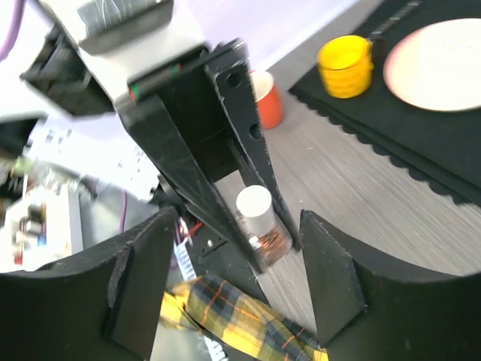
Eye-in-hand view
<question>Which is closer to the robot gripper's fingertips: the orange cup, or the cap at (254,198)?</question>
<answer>The cap.</answer>
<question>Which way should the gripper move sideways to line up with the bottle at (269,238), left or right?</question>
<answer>Right.</answer>
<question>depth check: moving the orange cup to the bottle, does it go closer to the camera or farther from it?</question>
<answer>Closer.</answer>
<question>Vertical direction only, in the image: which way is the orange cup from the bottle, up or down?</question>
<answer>Up.</answer>
